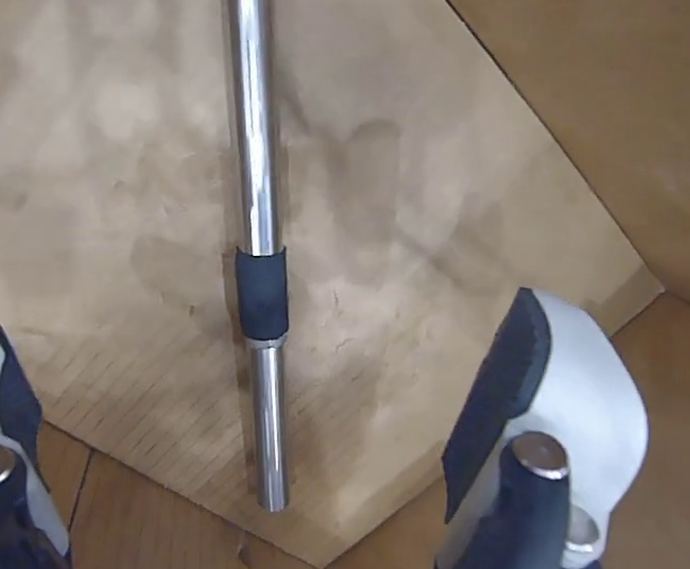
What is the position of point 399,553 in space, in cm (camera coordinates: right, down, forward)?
(2.4, 13.0, 25.3)

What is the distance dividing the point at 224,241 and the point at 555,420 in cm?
12.8

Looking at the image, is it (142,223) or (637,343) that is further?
(637,343)

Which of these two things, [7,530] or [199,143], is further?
[199,143]

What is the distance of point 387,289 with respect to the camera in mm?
206

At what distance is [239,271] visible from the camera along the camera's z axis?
178 millimetres

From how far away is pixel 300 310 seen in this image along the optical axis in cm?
20.0

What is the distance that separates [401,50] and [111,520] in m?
0.203

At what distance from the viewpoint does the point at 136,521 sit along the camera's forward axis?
0.203 meters

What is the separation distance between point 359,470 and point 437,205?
131 millimetres

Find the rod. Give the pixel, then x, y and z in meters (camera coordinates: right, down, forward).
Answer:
(252, 141), at (-0.030, -0.044, 0.158)

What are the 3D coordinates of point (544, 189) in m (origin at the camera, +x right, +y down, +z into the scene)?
(0.073, -0.035, 0.202)

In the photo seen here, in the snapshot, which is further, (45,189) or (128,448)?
(128,448)

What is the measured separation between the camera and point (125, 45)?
0.145 meters

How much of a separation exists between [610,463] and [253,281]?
0.122 meters

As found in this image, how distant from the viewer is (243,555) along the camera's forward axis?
0.781ft

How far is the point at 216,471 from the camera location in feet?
0.749

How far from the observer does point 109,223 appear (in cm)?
16.7
